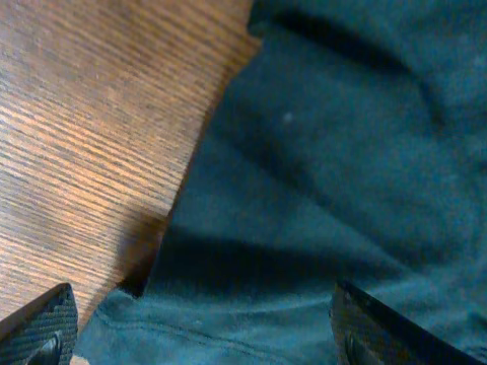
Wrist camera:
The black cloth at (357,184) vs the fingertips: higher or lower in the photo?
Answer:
higher
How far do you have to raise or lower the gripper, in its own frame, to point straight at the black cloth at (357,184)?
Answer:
up 25 mm
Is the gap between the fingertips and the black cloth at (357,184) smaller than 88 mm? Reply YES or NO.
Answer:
YES
